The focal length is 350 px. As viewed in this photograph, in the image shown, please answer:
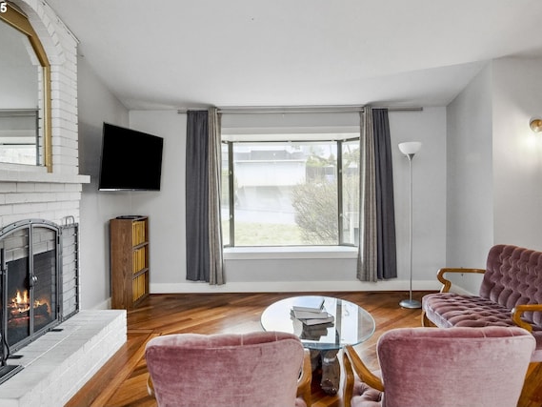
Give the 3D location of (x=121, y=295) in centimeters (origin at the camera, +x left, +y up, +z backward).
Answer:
(166, -102, -390)

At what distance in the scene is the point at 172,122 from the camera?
15.0 feet

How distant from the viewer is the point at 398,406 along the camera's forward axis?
1337 mm

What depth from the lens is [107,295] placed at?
3931mm

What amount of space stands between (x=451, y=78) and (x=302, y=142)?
199cm

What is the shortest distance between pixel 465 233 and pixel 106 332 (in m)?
3.81

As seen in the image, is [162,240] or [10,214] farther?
[162,240]

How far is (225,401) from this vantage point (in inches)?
46.1

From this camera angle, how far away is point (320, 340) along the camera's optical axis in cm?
213

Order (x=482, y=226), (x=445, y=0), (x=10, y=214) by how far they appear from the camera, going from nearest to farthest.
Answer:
1. (x=10, y=214)
2. (x=445, y=0)
3. (x=482, y=226)

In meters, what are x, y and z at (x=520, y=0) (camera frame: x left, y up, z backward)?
(-1.91, 1.55, -2.71)

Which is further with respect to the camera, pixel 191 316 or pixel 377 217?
pixel 377 217

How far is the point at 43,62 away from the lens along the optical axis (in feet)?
9.14

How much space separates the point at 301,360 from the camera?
4.14 ft

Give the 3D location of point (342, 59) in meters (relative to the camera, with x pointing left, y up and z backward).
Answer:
(-0.70, 1.41, -3.47)

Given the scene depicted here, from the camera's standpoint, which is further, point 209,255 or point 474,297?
point 209,255

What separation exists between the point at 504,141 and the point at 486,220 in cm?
80

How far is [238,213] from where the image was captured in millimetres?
5020

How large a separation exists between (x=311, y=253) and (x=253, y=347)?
3.51m

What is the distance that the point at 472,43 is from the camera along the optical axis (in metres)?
3.21

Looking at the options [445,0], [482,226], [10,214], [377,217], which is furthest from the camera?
[377,217]

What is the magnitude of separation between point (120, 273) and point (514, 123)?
4.34 m

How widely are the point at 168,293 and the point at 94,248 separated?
1247 millimetres
